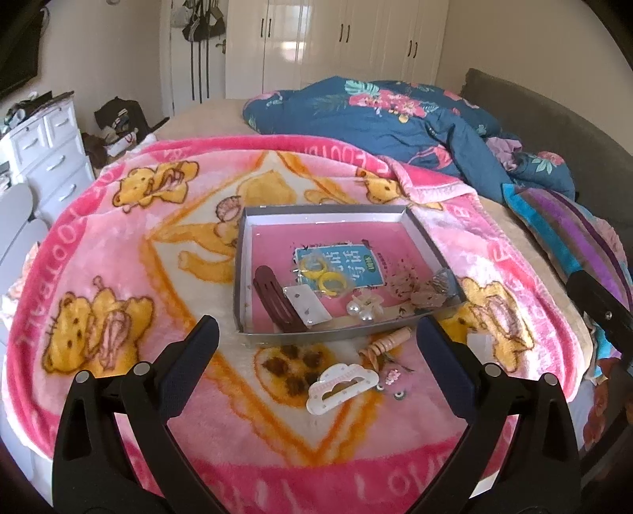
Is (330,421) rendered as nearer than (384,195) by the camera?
Yes

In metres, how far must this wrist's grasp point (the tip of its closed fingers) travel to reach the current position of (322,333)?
0.129

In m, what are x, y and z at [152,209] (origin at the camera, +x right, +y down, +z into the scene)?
(-0.325, -0.085, 0.401)

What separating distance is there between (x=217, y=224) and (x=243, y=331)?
22.5 cm

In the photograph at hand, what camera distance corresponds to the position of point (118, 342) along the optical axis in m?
0.208

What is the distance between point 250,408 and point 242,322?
0.328 ft

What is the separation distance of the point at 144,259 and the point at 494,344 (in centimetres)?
55.7

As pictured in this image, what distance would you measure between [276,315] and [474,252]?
395mm

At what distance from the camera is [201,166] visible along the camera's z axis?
52.7 centimetres

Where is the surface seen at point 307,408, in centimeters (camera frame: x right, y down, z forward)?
(-0.9, 16.1, 21.2)

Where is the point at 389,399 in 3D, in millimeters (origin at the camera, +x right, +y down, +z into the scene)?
(81, 163, 224)

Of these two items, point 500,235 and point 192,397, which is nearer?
point 192,397

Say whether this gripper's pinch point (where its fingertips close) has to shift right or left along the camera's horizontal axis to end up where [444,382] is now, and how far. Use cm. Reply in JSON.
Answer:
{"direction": "right", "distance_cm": 5.0}

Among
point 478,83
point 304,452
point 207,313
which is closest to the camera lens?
point 304,452

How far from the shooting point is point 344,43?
1824 mm

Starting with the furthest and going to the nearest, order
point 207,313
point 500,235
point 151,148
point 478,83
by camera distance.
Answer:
point 478,83, point 151,148, point 500,235, point 207,313

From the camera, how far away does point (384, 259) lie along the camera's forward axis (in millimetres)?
380

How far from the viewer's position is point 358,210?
1.426ft

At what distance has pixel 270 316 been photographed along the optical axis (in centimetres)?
29.1

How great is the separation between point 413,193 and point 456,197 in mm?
167

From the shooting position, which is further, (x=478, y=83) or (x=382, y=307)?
(x=478, y=83)

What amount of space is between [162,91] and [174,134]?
8.613ft

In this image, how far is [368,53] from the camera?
1.909m

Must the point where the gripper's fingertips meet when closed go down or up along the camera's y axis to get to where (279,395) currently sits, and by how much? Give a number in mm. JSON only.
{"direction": "down", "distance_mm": 114}

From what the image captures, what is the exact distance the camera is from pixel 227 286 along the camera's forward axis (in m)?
0.314

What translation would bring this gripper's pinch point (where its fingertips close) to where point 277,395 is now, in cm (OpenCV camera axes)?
(-4.0, 11.4, 8.9)

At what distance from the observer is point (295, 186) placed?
1.679ft
